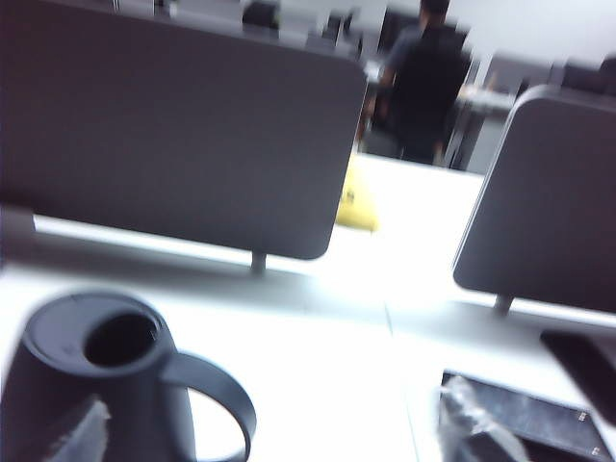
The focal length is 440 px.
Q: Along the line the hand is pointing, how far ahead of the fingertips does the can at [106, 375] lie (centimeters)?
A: About 11.3 centimeters.
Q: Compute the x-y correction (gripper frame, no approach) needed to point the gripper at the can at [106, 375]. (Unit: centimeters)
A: 11.7 centimeters to the left and 12.9 centimeters down.
